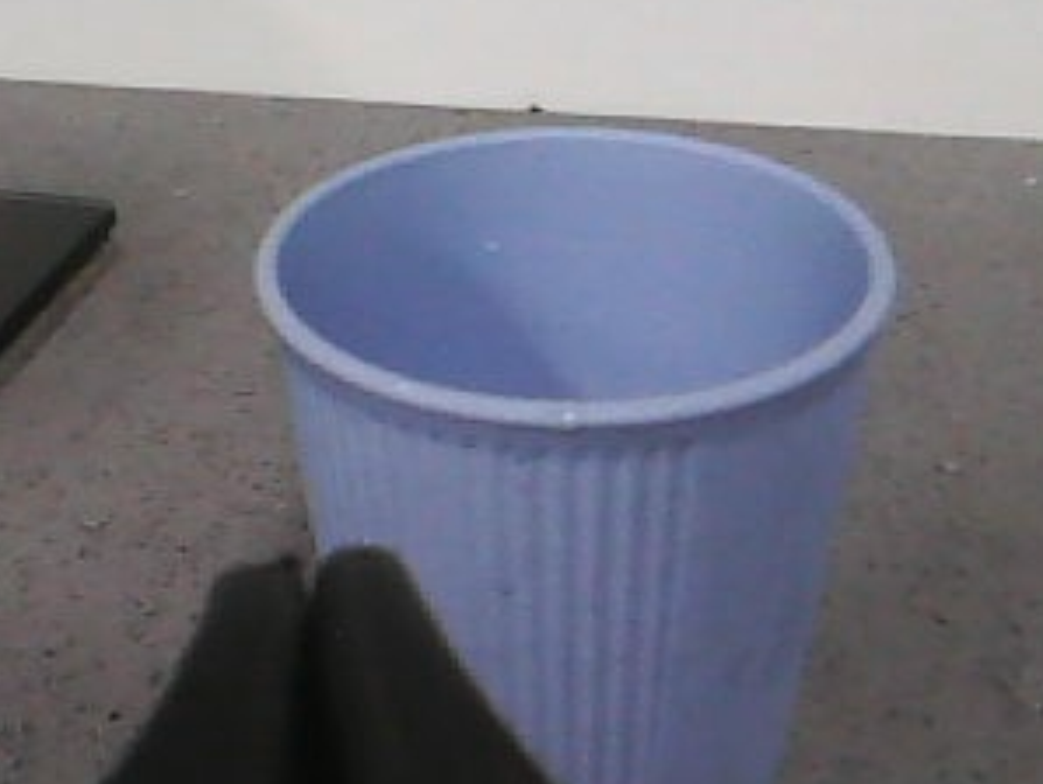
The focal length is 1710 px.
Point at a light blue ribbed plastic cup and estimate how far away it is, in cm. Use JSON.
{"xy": [575, 344], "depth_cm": 26.9}
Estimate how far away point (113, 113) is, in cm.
56.3
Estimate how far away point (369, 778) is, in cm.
8.5
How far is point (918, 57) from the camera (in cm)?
50.6
